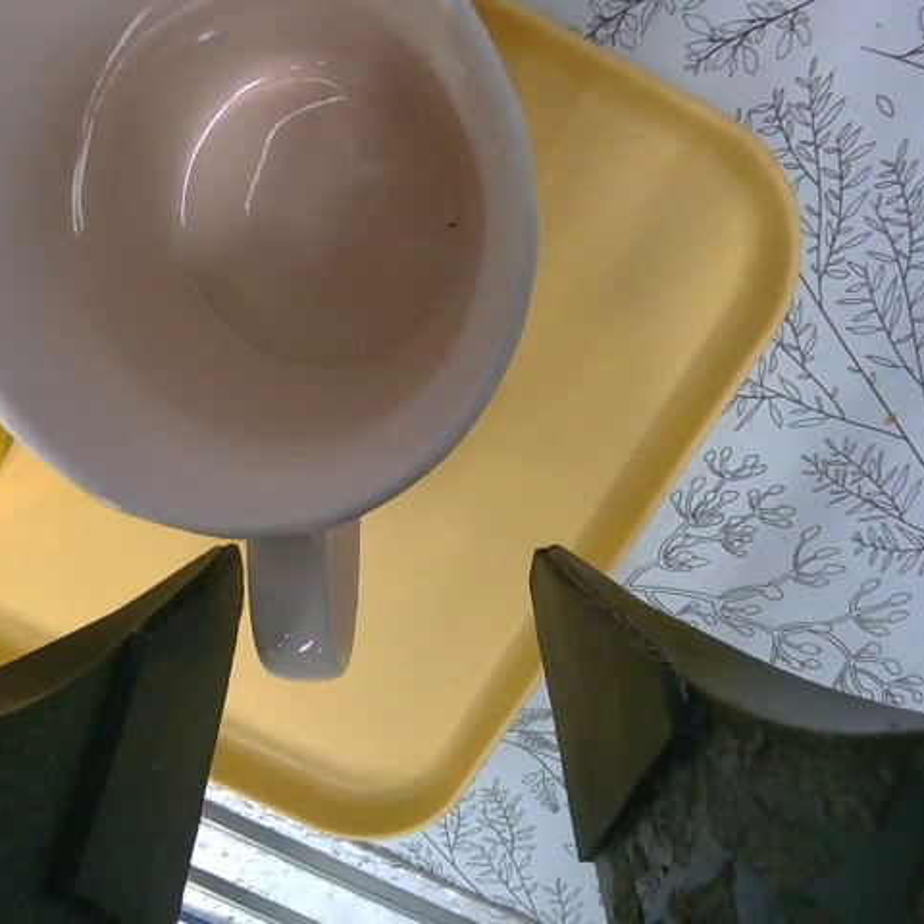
Can you tell me the distance from the gripper's fingers to the yellow tray at (667, 210)?
4.2 inches
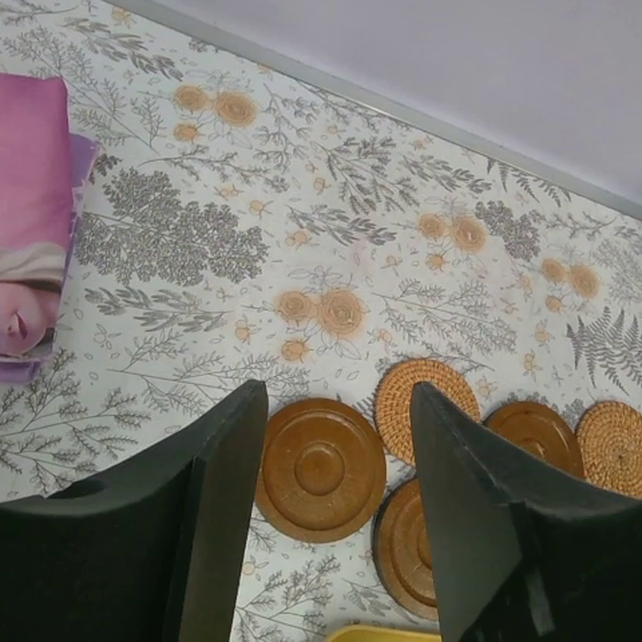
Can you tell me the distance from the gripper's fingers to the pink printed fabric pack at (3, 166)?
13.8 inches
